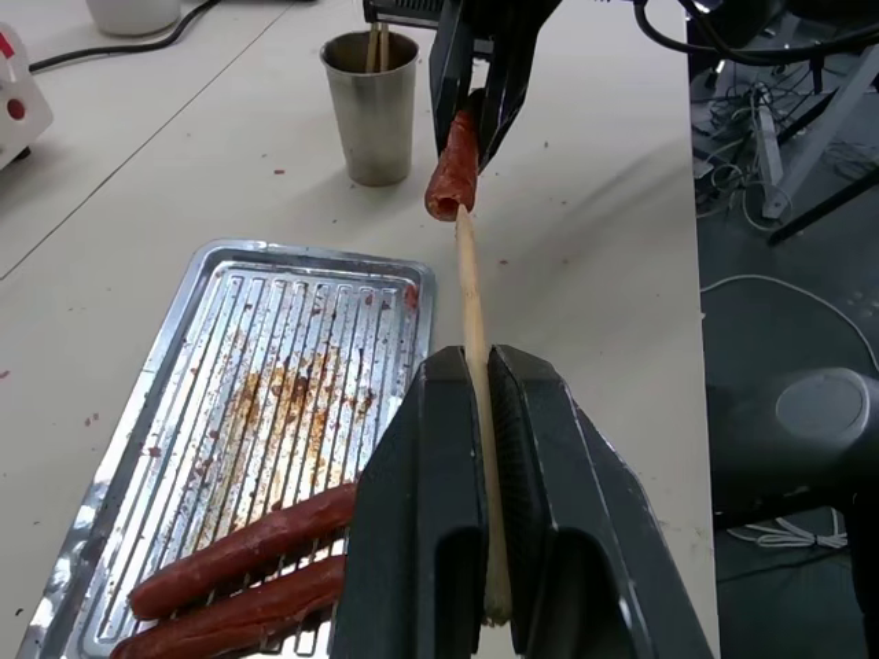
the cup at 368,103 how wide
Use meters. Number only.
0.052

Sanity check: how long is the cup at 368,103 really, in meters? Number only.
0.096

